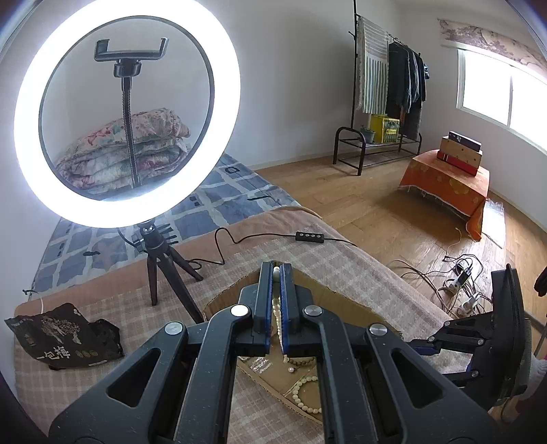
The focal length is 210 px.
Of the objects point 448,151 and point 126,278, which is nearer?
point 126,278

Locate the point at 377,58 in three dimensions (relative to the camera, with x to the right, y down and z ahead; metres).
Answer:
(0.959, -1.450, 1.363)

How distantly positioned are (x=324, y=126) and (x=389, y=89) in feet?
2.67

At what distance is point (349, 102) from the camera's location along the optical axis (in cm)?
195.1

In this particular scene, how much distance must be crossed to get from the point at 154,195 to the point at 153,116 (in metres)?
0.83

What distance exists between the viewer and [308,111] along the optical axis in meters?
1.77

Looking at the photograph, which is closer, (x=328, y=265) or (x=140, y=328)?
(x=140, y=328)

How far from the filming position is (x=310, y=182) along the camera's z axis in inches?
62.18

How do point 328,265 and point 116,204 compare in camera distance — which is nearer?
point 116,204

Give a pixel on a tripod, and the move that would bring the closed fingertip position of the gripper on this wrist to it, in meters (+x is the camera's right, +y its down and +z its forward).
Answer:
(171, 277), offset (-0.146, 0.054, 0.137)

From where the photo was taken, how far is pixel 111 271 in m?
0.39

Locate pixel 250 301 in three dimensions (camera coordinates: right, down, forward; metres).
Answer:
(-0.011, 0.039, 0.089)

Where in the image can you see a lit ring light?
[126,113]

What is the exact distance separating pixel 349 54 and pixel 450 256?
2.08 meters

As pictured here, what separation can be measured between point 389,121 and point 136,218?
2231mm

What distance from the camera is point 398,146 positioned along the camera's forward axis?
2556 mm

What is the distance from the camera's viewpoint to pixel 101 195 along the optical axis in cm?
17.0

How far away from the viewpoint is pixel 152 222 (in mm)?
241

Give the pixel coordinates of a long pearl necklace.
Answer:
[277, 316]

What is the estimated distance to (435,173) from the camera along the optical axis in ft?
3.81
